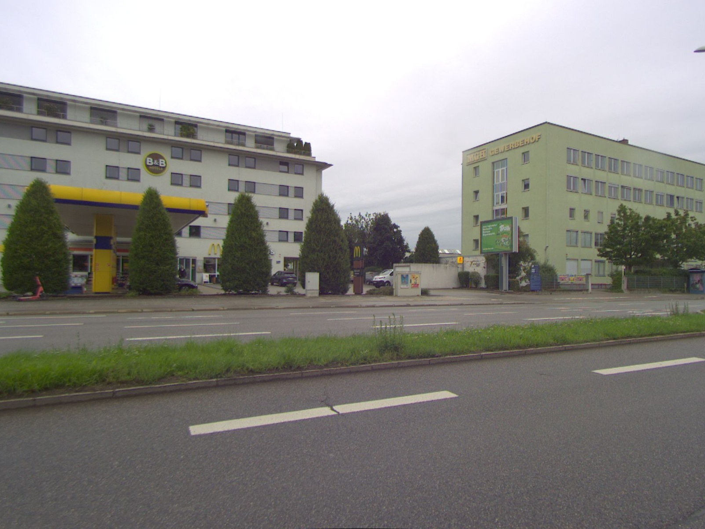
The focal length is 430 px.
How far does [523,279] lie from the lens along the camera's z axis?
143ft

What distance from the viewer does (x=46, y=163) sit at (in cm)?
4253

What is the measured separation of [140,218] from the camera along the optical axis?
2276cm

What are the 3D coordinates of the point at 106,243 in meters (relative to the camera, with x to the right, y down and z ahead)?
(-15.16, -1.25, 27.10)

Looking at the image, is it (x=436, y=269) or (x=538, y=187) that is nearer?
(x=436, y=269)

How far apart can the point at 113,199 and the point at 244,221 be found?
7048mm

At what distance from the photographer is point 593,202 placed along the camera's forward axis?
55.3 m

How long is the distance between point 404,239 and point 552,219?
705 inches

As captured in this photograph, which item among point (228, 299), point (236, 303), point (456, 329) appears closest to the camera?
point (456, 329)

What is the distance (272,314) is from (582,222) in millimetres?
51201

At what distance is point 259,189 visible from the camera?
52.2m

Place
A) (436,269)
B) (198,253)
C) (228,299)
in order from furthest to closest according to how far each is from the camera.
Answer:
(198,253) → (436,269) → (228,299)

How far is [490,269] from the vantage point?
135 feet

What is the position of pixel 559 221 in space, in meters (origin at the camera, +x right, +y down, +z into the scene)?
(25.12, -5.06, 52.13)

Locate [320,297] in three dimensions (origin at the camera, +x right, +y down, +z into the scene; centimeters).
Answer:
(-173, 171, 2325)

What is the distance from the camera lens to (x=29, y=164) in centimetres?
4197

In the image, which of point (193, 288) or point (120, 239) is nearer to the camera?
point (193, 288)

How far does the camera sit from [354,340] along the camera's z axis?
6.83 metres

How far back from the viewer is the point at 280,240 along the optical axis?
175 ft

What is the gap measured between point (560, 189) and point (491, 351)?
51.3 metres

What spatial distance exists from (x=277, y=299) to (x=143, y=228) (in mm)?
7810

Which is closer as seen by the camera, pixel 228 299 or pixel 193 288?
pixel 228 299

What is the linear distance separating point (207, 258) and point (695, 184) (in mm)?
74917
